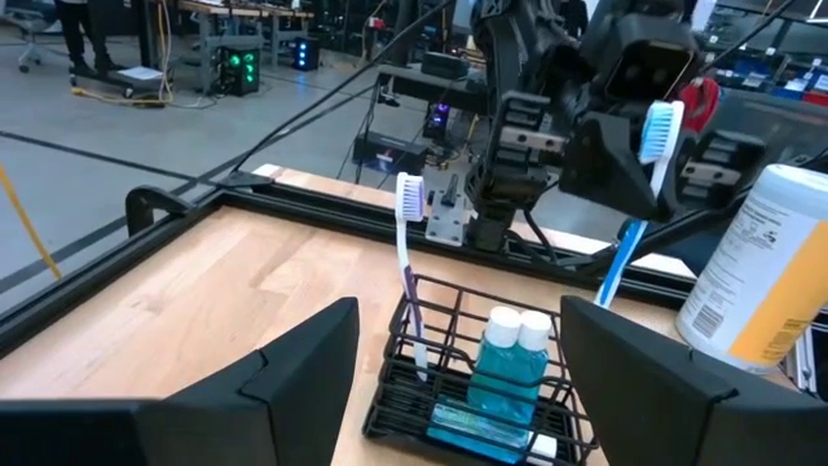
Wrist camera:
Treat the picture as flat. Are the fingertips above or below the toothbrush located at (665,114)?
below
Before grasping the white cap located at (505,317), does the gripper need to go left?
no
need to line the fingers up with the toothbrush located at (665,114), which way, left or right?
right
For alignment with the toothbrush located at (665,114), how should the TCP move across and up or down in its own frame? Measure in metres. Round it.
right: 0.12 metres, up: 0.04 metres
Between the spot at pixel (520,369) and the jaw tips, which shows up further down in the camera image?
the spot at pixel (520,369)
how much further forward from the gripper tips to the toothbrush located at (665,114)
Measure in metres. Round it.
roughly 0.13 metres
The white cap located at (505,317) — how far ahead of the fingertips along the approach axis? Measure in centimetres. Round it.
roughly 16 centimetres
